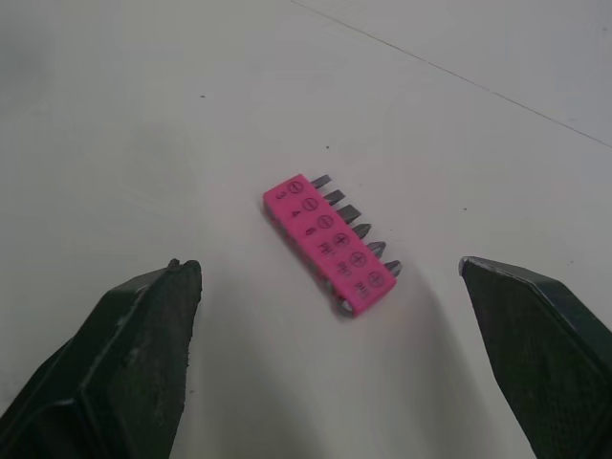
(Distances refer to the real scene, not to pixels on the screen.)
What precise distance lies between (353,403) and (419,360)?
0.071 ft

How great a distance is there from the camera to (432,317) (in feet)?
0.357

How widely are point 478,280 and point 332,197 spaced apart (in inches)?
2.12

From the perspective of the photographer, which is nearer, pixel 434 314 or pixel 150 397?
pixel 150 397

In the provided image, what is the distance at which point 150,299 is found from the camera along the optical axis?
0.228 feet

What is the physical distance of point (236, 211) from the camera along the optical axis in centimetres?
12.1

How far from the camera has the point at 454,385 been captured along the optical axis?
0.099m

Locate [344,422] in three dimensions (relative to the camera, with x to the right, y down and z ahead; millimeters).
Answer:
(10, 47, 93)

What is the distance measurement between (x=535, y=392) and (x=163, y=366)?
0.070 m

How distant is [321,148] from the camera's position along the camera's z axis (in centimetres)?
13.7

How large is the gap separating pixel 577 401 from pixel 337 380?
0.179 feet

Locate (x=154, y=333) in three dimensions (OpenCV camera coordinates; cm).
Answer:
(-2.8, 1.9, 6.8)

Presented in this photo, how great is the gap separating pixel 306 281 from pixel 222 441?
0.046 m

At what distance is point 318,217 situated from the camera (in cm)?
11.6

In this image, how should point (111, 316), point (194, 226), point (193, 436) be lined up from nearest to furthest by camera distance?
point (111, 316) → point (193, 436) → point (194, 226)

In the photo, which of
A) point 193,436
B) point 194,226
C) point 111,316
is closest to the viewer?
point 111,316

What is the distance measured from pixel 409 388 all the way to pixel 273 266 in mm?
50

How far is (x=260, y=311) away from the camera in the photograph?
4.15 inches

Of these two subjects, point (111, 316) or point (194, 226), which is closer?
point (111, 316)

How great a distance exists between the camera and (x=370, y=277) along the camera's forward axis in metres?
0.108

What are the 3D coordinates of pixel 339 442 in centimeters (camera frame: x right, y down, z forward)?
(0.8, 5.1, 9.1)

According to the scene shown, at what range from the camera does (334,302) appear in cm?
10.9

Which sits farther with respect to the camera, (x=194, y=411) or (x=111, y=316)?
(x=194, y=411)
